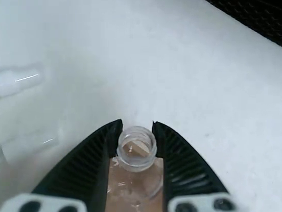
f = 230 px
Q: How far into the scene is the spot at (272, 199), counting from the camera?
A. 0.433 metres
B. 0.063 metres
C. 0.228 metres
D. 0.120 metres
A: C.
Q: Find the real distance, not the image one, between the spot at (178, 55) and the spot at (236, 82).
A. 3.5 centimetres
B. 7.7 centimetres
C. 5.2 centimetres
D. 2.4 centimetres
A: B.
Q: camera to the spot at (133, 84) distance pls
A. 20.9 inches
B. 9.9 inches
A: B.
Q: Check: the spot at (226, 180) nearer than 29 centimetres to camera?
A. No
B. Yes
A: B.
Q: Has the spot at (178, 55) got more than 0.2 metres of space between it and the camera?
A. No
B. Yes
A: B.
